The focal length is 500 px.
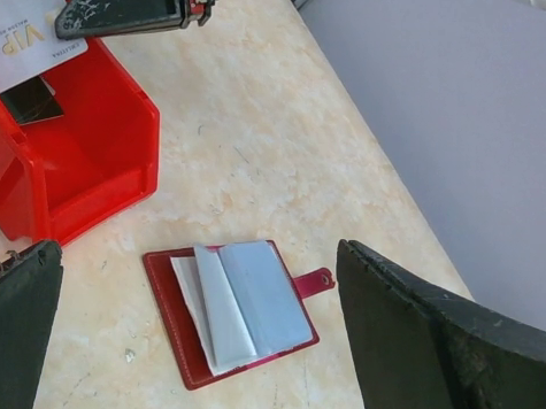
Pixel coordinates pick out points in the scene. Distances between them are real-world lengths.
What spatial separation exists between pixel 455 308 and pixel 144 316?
0.915ft

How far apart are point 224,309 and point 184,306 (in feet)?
0.113

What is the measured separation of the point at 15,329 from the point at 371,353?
0.278ft

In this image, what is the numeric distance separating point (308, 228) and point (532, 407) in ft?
1.604

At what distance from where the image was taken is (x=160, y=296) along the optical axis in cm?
35.8

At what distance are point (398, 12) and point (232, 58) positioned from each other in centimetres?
38.7

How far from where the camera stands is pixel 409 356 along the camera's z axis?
104mm

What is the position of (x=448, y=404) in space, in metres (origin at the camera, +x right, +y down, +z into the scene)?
(0.029, 0.034, 0.090)

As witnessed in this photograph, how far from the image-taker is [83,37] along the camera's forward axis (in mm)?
299

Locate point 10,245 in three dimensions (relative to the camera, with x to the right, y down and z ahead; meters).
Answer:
(-0.167, 0.026, 0.296)

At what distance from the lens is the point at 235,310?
1.300ft

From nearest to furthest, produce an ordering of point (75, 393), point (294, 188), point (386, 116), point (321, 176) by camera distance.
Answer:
1. point (75, 393)
2. point (294, 188)
3. point (321, 176)
4. point (386, 116)

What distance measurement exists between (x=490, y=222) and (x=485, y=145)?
120 millimetres

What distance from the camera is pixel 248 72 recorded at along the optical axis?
2.157 feet

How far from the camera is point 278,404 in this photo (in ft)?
1.296

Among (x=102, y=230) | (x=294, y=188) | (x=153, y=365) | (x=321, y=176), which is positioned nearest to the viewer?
(x=153, y=365)

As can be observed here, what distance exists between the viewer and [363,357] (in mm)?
131

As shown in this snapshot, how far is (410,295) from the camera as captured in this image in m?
0.107

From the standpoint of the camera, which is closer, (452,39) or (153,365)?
(153,365)

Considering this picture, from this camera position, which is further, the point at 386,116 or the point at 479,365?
the point at 386,116

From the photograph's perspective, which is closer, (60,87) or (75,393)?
(75,393)

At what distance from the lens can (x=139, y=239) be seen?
0.376 meters

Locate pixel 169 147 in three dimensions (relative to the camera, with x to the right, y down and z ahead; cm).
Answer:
(-9.8, -5.4, 46.0)
